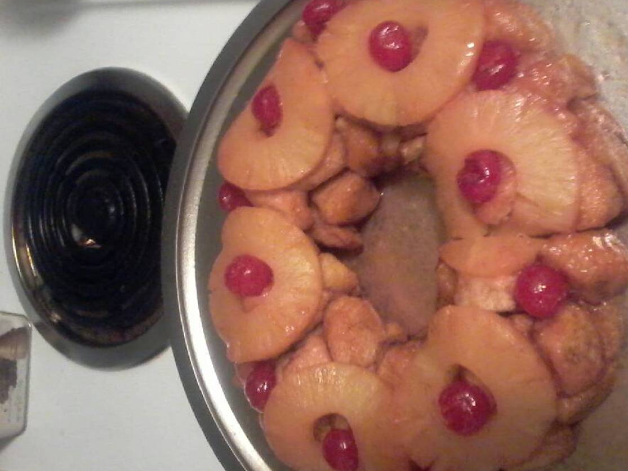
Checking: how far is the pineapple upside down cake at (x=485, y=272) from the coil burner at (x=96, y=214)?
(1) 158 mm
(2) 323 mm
2

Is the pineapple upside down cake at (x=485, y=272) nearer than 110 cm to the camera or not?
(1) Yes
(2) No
1

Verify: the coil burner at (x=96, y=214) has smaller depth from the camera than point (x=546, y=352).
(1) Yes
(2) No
2

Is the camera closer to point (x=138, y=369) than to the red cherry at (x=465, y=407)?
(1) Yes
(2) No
2

